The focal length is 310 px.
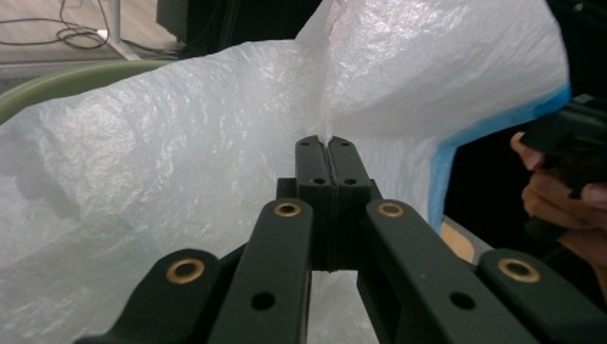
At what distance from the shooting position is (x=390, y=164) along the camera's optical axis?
14.9 centimetres

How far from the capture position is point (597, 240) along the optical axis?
232mm

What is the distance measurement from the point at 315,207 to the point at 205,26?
75.63 inches

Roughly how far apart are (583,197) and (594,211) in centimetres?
3.2

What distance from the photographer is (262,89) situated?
0.17 meters

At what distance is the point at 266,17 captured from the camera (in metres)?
1.50

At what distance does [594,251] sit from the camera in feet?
0.78

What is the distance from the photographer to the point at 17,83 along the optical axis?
4.292 feet

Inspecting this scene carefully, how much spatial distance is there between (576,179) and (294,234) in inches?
9.17

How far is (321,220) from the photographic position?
86mm

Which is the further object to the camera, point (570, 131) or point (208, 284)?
point (570, 131)

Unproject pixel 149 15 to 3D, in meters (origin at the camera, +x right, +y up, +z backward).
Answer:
(-1.125, 1.154, -2.269)

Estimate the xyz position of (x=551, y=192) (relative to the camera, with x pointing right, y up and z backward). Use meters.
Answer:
(0.184, -0.016, -0.226)

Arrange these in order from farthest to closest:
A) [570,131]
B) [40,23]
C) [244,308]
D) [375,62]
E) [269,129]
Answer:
1. [40,23]
2. [570,131]
3. [269,129]
4. [375,62]
5. [244,308]

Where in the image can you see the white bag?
(178,144)

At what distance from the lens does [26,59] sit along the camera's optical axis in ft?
4.75

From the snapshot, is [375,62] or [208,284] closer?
[208,284]

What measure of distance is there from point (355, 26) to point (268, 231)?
4.19 inches
